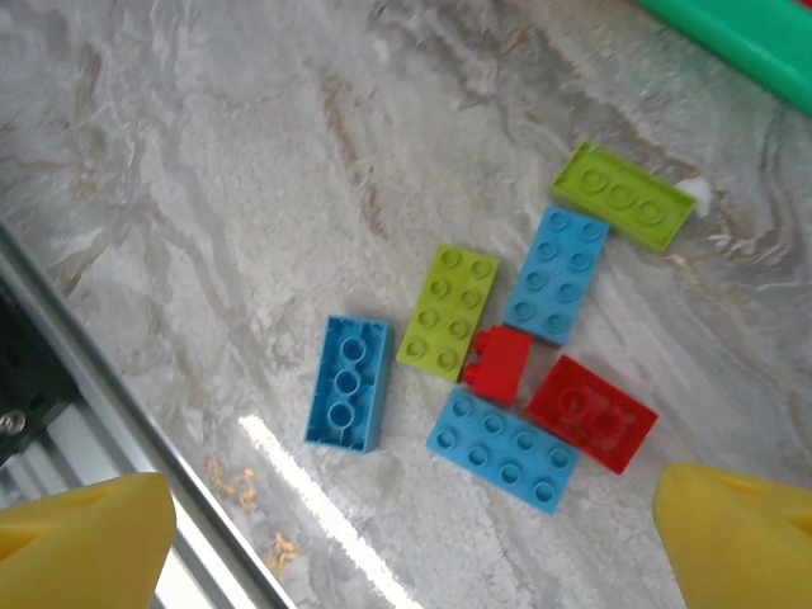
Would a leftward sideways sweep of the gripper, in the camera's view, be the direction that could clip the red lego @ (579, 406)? no
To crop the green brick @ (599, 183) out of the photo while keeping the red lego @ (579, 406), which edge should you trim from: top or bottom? top
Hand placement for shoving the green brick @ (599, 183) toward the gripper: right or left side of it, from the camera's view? right
